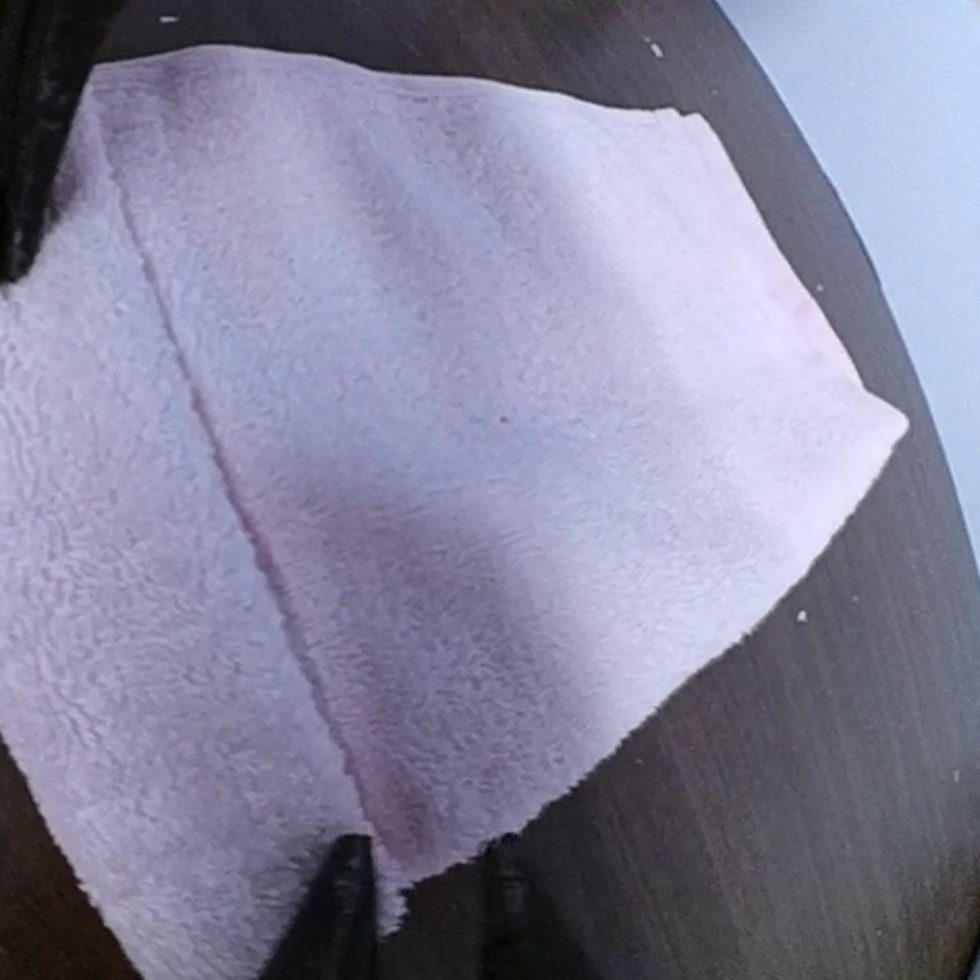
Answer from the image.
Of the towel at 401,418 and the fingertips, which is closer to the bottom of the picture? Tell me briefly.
The fingertips are closer to the bottom edge than the towel at 401,418.
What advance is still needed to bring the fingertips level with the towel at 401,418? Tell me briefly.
About 4.7 centimeters along the axis.
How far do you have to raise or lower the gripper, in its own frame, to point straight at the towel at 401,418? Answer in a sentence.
The gripper should go 5.1 centimeters up.
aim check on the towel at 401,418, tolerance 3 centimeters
No.
